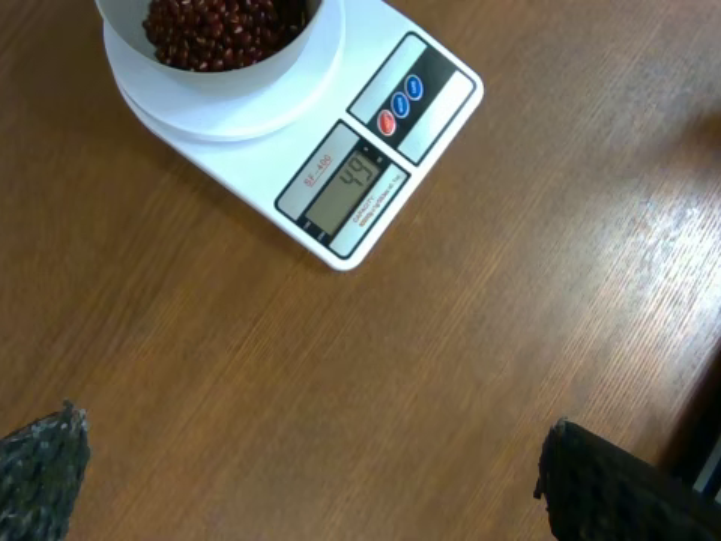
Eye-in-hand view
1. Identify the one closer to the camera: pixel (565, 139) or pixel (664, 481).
pixel (664, 481)
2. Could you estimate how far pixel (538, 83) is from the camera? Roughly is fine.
334 millimeters
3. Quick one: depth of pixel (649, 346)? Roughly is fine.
316 millimeters
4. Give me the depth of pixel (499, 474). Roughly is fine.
298 millimeters
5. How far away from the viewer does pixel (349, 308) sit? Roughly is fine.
304 millimeters
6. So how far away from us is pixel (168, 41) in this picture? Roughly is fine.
271 millimeters
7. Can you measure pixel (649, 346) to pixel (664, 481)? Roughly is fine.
279 millimeters
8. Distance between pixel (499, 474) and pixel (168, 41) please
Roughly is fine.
320 millimeters
